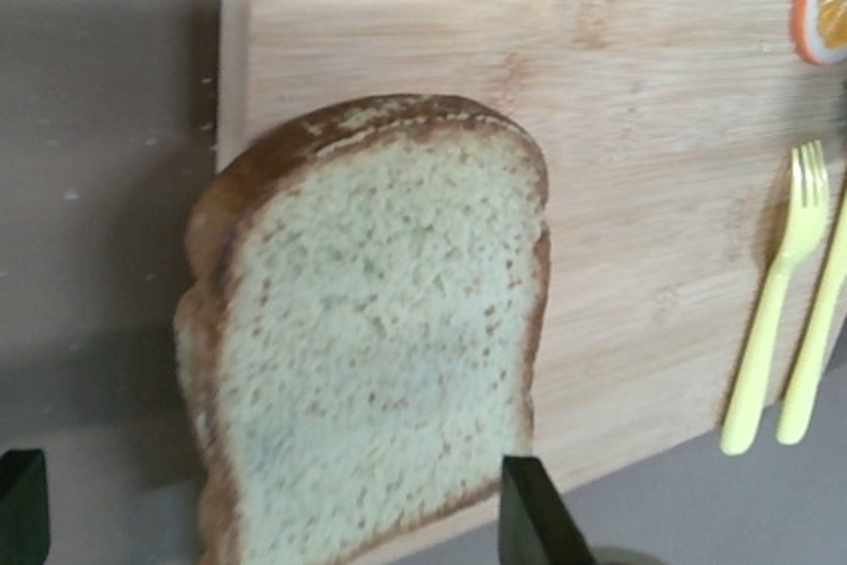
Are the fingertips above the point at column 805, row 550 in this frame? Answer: Yes.
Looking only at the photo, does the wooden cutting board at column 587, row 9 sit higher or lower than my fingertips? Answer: Higher.
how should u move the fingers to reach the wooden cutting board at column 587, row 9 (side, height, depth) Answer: 8.5 centimetres right, 10.5 centimetres up, 7.1 centimetres forward.
